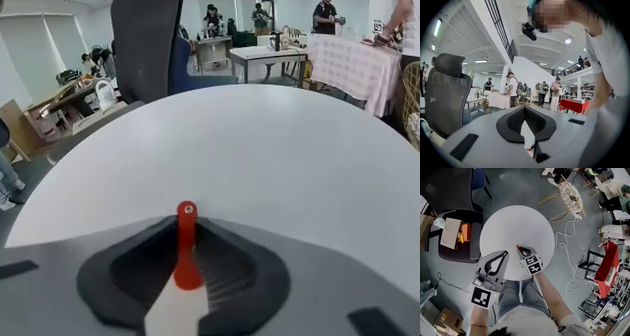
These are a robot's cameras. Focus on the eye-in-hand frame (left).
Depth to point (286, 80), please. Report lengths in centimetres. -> Close to 146.3 centimetres.
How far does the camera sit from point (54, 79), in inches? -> I'd estimate 92.2 inches.
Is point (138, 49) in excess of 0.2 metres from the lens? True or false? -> true
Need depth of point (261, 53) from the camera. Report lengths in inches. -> Somewhere near 46.6 inches.
